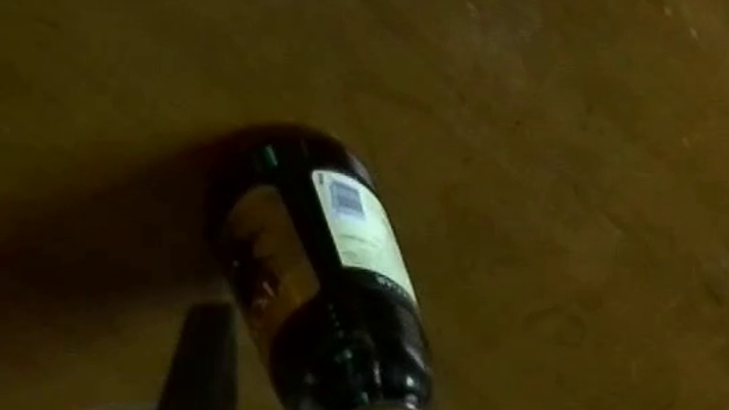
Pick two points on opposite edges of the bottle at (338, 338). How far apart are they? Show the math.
Actual size: about 5.2 cm
Edges: (267, 369), (416, 305)
Size in the image = sqrt((416 - 267)^2 + (369 - 305)^2) = 162 px
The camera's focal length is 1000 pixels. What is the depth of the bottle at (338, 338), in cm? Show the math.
Depth = focal length * actual size / size in the image = 1000 * 5.2 / 162 = 32.1 cm
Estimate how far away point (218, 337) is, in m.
0.147
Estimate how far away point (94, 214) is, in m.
0.438
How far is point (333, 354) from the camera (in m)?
0.298
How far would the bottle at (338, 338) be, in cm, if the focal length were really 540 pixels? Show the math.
Depth = focal length * actual size / size in the image = 540 * 5.2 / 162 = 17.3 cm
